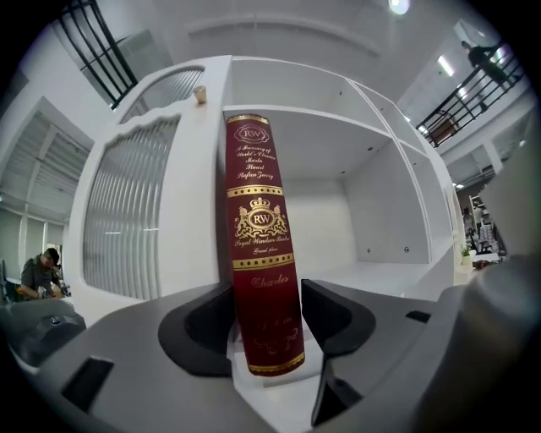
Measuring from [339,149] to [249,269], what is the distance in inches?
13.28

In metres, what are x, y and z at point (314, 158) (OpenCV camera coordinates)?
(0.118, -0.157, 0.312)

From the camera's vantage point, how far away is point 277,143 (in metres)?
0.251

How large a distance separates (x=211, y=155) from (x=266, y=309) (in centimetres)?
15.8

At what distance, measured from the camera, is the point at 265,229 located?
92 mm

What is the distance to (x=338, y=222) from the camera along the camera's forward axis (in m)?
0.404

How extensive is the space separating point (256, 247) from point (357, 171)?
0.434 metres

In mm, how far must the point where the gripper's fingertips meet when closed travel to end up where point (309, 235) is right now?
296

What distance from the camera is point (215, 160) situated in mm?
128

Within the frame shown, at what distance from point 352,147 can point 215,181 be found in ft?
1.092

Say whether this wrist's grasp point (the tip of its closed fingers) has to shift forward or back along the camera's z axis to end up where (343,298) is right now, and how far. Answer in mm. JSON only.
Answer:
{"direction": "back", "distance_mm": 49}

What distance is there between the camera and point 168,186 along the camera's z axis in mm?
110

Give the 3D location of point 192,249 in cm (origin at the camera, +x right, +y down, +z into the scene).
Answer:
(-7.0, 2.9, 10.2)

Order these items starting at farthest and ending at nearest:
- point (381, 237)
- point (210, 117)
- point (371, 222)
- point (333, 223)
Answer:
point (333, 223) > point (371, 222) > point (381, 237) > point (210, 117)

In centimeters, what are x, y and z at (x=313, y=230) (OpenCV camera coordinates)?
(13.4, 4.0, 38.8)

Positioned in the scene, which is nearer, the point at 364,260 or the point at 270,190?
the point at 270,190

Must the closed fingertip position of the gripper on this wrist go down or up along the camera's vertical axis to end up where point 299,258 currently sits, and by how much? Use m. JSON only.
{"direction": "down", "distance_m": 0.068}

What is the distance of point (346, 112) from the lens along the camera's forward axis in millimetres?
338

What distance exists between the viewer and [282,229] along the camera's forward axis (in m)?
0.097

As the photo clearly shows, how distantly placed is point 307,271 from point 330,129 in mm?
368

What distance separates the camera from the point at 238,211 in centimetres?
9.5

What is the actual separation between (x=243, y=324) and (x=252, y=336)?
0.012 metres

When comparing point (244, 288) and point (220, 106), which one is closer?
point (244, 288)

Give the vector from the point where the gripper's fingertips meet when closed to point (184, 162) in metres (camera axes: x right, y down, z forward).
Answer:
(-0.102, -0.114, 0.009)

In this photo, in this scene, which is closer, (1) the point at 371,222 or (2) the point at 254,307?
(2) the point at 254,307

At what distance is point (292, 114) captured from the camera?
0.600 ft

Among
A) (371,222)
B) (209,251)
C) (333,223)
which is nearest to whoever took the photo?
(209,251)
